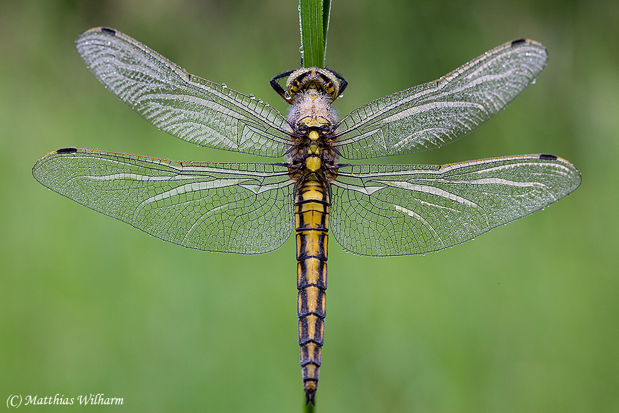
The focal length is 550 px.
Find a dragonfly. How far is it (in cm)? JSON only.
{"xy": [307, 165], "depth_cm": 7.7}
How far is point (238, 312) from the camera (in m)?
0.108
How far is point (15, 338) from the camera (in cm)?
10.3
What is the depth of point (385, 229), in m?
0.079
